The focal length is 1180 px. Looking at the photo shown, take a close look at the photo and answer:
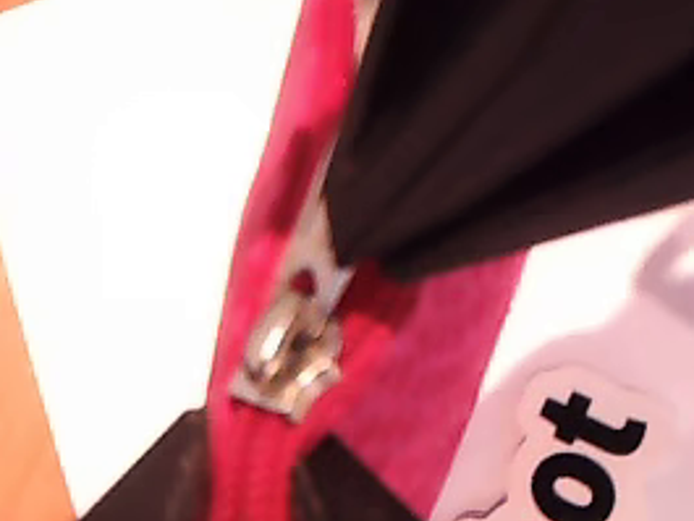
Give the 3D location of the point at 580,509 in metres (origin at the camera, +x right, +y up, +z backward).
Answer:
(0.046, -0.049, -0.247)

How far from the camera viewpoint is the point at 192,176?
0.890 feet

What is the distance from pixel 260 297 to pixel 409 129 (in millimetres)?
32

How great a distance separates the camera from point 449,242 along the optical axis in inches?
3.95

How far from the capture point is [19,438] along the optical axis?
0.260 m

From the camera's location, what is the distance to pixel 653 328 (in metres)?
0.255

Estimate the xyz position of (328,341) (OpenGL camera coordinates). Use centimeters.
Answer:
(-0.2, -0.8, -11.4)

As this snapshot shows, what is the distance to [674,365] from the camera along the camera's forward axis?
0.829 ft

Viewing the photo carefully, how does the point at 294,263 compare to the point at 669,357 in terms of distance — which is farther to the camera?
the point at 669,357

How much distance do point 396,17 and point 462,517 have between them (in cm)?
16.9

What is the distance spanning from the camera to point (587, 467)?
0.817ft

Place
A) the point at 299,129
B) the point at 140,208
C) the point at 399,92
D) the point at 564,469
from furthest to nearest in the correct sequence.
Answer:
the point at 140,208, the point at 564,469, the point at 299,129, the point at 399,92

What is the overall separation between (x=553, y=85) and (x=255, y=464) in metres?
0.051

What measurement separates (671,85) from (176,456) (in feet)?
0.200

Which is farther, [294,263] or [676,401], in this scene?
[676,401]

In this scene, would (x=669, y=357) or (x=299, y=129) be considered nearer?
(x=299, y=129)

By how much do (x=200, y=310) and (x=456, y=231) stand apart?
17.0 cm

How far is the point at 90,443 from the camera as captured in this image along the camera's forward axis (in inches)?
10.16

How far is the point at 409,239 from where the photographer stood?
0.331 feet

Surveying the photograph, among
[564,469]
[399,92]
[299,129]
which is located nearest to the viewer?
[399,92]

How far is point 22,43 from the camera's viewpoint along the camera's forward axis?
28.3 centimetres

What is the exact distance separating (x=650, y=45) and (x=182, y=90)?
213mm

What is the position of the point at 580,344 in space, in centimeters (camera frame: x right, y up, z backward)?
(4.8, -1.7, -25.5)
